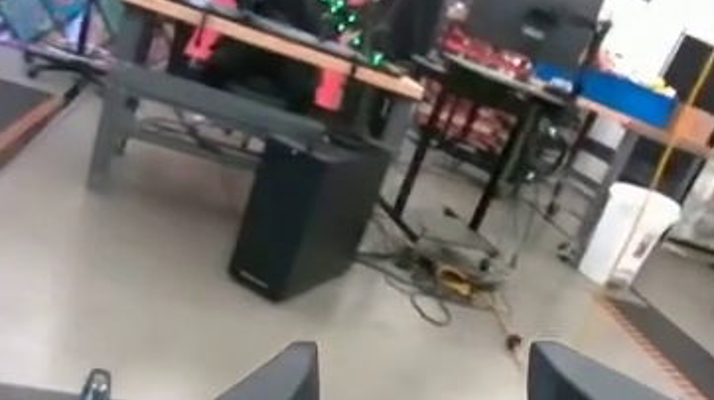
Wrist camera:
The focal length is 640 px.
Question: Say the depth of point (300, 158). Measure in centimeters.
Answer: That's 210.6cm.

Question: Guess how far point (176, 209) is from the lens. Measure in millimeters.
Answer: I'd say 2737mm.

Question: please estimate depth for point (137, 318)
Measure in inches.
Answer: Close to 74.3in.

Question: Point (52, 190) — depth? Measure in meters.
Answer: I'd say 2.490m.

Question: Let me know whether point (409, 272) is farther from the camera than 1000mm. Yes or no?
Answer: Yes.

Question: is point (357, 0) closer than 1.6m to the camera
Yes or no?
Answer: No.

